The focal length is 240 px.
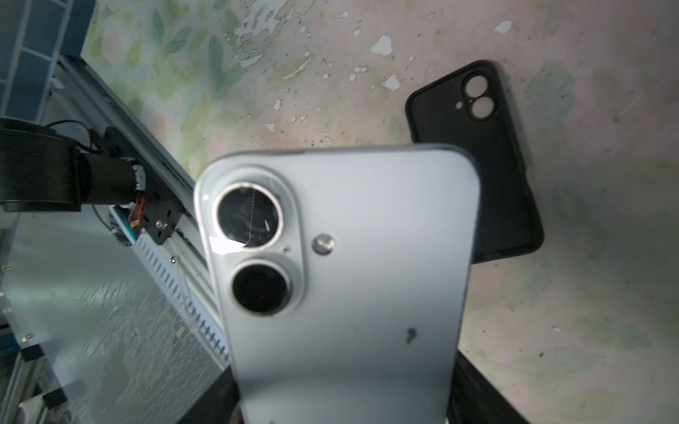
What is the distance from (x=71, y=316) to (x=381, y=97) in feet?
2.157

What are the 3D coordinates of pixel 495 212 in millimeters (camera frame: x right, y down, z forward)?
(126, -8, 201)

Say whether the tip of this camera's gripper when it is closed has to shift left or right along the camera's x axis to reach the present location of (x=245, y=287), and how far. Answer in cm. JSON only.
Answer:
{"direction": "left", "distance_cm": 2.5}

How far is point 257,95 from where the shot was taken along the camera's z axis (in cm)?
28.2

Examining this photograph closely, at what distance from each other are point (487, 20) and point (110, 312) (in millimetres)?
633

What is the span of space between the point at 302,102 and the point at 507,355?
0.300 metres

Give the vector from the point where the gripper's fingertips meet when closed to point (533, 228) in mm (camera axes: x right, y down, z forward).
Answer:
(152, -46, 98)

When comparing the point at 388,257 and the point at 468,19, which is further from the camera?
the point at 468,19

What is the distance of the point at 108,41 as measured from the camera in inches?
14.92

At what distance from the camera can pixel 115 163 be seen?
1.032 ft

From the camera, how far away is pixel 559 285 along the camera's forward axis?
7.44 inches

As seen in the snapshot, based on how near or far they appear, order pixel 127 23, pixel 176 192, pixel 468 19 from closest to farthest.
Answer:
pixel 468 19
pixel 176 192
pixel 127 23

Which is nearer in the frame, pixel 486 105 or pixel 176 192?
pixel 486 105

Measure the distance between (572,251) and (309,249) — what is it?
0.733 feet

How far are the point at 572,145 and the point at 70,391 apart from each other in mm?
844

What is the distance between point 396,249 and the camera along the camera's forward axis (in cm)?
6.1

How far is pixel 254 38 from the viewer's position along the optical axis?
28.1cm

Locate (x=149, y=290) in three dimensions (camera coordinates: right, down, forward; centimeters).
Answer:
(-30.0, 9.8, 36.6)

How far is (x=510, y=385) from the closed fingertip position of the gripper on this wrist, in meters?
0.196

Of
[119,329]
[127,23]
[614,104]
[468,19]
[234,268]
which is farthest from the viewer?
[119,329]

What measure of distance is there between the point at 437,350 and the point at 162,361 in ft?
1.487

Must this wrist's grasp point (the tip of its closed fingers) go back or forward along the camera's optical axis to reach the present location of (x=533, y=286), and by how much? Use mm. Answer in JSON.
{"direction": "forward", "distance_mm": 101}

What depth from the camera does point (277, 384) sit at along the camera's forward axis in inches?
2.82

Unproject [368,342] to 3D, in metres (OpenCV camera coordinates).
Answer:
(0.007, 0.032, 0.068)

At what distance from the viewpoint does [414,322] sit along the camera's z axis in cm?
6.6

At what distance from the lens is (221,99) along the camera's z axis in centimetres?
30.2
